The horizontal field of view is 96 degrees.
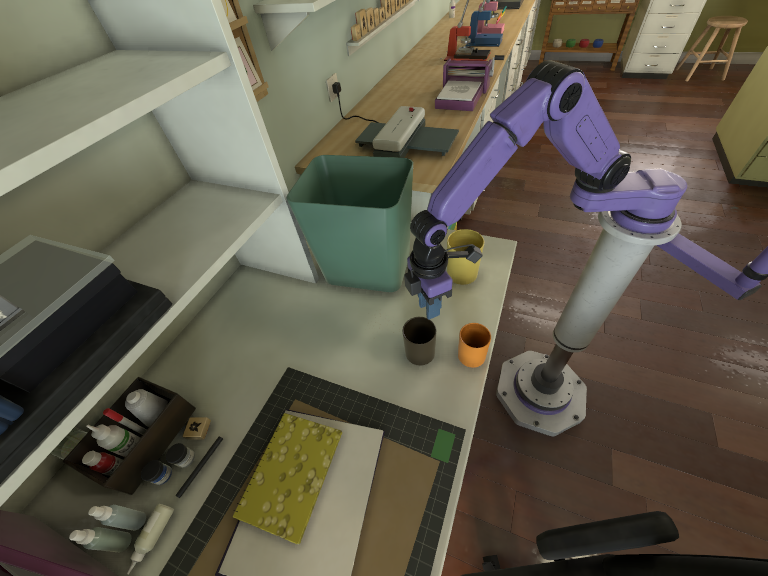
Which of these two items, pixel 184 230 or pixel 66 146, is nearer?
pixel 66 146

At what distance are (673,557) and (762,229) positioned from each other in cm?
239.4

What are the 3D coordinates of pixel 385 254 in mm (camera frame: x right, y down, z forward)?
(4, -86, 889)

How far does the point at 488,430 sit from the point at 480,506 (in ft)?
0.941

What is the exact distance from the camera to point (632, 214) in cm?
78.1

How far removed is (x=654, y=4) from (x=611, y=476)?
4031 millimetres

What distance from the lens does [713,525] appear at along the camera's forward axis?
1198mm

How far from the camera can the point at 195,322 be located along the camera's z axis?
1024 mm

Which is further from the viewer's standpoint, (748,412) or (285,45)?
(748,412)

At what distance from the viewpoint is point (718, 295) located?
5.893 ft

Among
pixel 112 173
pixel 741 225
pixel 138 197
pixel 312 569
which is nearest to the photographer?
pixel 312 569

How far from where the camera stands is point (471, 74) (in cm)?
156.9

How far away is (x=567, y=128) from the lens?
55.4 cm

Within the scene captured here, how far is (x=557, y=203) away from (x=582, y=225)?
0.851ft

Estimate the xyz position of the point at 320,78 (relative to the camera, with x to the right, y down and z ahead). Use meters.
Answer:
(-0.249, -0.820, 1.358)

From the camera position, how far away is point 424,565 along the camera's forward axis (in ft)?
1.997

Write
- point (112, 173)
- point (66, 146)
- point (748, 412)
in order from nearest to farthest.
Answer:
point (66, 146)
point (112, 173)
point (748, 412)

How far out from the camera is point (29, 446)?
472mm

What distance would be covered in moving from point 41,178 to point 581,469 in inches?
71.20

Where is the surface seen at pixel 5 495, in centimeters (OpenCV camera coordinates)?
(-49.9, 27.4, 45.7)

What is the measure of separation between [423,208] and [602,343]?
1.151 meters

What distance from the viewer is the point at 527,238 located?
2205mm
